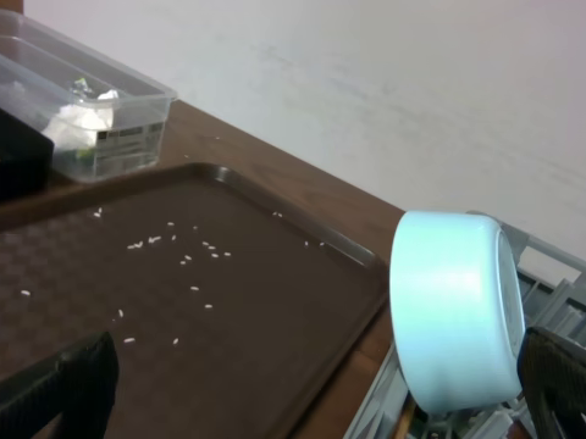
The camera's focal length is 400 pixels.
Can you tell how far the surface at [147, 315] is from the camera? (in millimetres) 311
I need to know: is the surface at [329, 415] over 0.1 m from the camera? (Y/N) Y
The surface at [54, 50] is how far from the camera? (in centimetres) 56.1
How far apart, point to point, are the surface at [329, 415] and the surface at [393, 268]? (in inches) 5.6
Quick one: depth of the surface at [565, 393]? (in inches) 2.9
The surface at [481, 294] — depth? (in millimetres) 183
